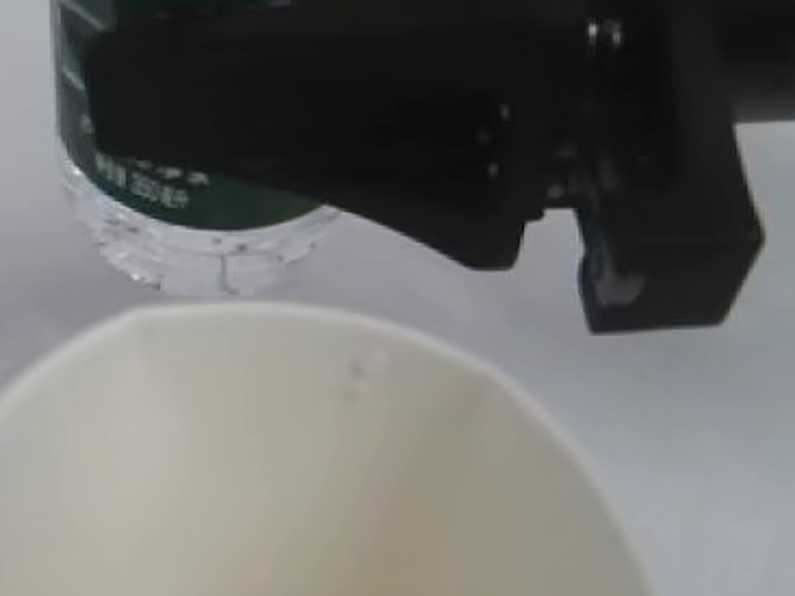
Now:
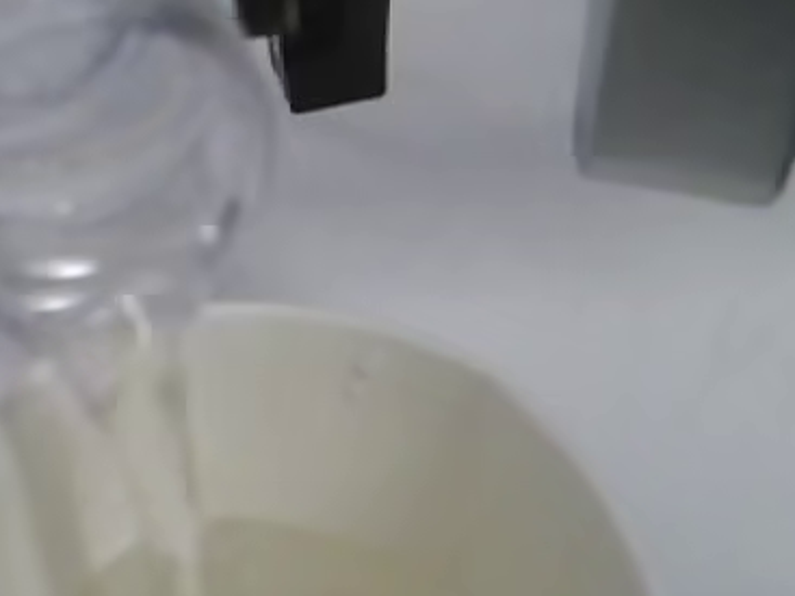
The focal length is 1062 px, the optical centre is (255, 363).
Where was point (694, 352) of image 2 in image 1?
[740, 570]
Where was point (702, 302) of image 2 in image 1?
[753, 522]
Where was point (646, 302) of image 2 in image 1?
[699, 512]
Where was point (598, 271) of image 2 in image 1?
[656, 473]
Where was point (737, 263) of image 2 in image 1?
[790, 489]
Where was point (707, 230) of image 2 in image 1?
[764, 451]
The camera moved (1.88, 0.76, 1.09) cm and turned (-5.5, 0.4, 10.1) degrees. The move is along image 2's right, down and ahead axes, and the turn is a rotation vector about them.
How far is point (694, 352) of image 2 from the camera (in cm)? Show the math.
Match in image 1: (740, 570)
Lens distortion: small
Corrected for the turn = (740, 570) rotated by (5.5, -0.4, -10.1) degrees = (746, 380)
Parallax in x = 746 - 694 = 52 px
Pixels from centre = 746 - 255 = 491 px
Depth = (focal length × move right - pixels from centre × move ahead) / parallax = (1062 × 1.88 - 491 × 1.09) / 52 = (1996.56 - 535.19) / 52 = 1461.37 / 52 = 28.1 cm
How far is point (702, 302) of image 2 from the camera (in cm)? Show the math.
Match in image 1: (753, 522)
Lens distortion: small
Corrected for the turn = (753, 522) rotated by (5.5, -0.4, -10.1) degrees = (752, 331)
Parallax in x = 752 - 702 = 50 px
Pixels from centre = 752 - 255 = 497 px
Depth = (focal length × move right - pixels from centre × move ahead) / parallax = (1062 × 1.88 - 497 × 1.09) / 50 = (1996.56 - 541.73) / 50 = 1454.83 / 50 = 29.1 cm
